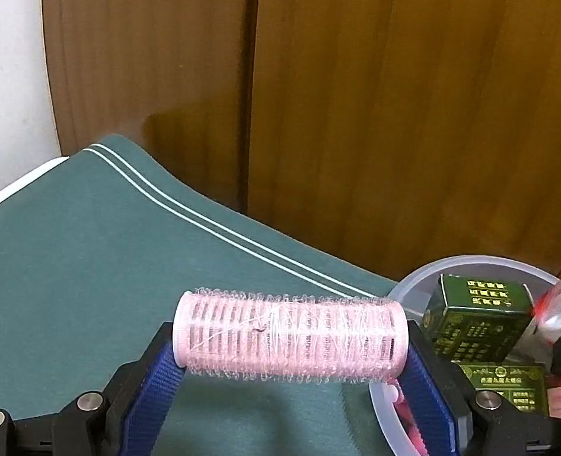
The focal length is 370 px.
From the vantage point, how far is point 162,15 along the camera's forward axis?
287 mm

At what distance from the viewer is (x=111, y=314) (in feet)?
0.76

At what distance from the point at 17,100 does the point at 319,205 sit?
1.494 feet

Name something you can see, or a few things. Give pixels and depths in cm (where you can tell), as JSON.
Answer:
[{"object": "brown wooden cabinet doors", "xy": [408, 21], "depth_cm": 20.2}, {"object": "pink mesh hair roller", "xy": [289, 339]}]

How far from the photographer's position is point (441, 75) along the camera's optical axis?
211mm

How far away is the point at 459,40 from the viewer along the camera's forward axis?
0.19m

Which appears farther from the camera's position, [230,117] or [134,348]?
[230,117]

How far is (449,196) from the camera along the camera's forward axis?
0.25 meters

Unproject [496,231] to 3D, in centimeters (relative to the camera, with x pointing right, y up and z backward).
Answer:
(16.8, -0.3, -24.9)

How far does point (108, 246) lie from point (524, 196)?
321 mm

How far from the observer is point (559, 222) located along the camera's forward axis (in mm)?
219

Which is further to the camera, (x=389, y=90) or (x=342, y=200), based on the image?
(x=342, y=200)

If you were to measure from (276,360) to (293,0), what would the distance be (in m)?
0.24

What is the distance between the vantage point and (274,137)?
0.994ft

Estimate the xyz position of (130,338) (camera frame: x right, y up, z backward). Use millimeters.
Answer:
(-101, -74, -222)

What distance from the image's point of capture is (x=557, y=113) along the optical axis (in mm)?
182

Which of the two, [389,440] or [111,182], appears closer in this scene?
[389,440]

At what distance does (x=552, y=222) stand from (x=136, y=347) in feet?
1.03
